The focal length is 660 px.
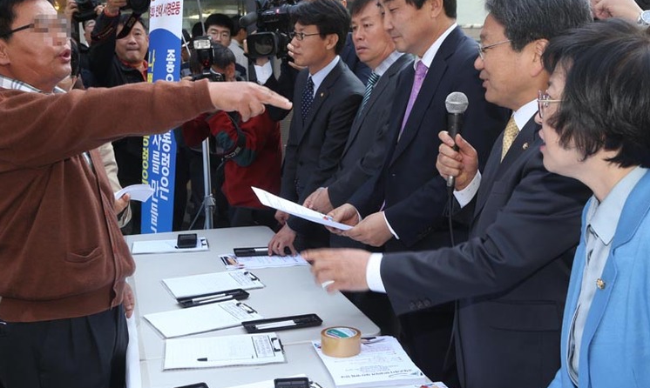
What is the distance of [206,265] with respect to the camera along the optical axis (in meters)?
2.69

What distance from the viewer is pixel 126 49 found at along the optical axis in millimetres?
4450

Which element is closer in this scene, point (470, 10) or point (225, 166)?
point (225, 166)

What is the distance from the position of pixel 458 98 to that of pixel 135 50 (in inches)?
126

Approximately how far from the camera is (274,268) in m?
2.66

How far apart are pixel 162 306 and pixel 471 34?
21.8 ft

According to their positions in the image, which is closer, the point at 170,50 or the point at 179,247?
the point at 179,247

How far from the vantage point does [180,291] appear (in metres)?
2.33

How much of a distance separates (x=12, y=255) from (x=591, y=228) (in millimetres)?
1375

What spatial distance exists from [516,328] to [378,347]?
1.24 feet

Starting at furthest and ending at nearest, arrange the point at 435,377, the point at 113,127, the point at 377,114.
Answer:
the point at 377,114, the point at 435,377, the point at 113,127

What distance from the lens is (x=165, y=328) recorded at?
6.56 ft

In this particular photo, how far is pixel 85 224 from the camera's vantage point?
1.71 metres

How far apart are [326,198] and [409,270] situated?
4.25 ft

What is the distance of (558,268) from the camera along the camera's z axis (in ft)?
5.44

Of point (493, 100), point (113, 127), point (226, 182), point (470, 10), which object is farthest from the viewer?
point (470, 10)

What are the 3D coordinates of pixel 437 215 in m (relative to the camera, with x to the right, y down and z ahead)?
(0.38, 0.07, 2.26)

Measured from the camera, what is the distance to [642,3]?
2.96 metres

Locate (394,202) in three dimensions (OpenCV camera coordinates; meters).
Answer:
(0.25, 0.03, 2.40)

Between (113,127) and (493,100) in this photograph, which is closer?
(113,127)

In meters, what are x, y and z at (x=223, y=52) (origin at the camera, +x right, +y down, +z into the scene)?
(-0.70, -0.97, 4.50)

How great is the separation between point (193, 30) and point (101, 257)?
15.0 feet

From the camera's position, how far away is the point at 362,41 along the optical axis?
3.12m
